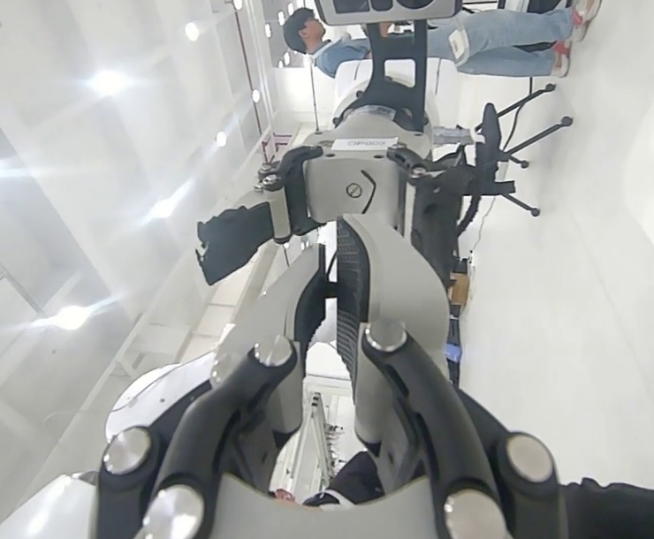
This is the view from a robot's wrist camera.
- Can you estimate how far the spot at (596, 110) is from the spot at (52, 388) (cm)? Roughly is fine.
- roughly 409 cm
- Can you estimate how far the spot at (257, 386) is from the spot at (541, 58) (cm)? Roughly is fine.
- roughly 270 cm
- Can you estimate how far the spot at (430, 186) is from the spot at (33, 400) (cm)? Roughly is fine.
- roughly 382 cm
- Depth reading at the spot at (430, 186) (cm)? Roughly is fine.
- roughly 18 cm
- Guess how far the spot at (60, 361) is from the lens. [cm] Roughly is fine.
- roughly 324 cm
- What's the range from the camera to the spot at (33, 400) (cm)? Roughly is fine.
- roughly 308 cm
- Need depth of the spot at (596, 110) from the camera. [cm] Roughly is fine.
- roughly 182 cm
